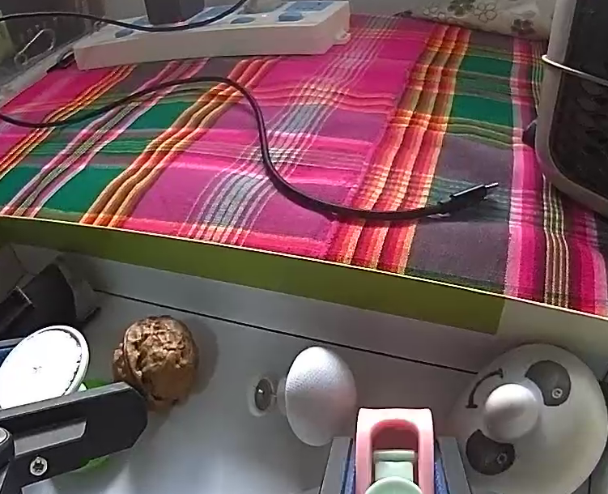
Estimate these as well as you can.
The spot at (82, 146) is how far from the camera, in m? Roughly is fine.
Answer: Looks like 0.29 m.
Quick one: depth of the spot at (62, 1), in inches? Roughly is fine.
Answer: The spot at (62, 1) sits about 21 in away.
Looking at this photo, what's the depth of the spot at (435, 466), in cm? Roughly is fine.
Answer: Maybe 10 cm.
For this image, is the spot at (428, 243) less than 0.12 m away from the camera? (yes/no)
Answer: No
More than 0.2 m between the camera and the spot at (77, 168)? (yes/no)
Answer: Yes
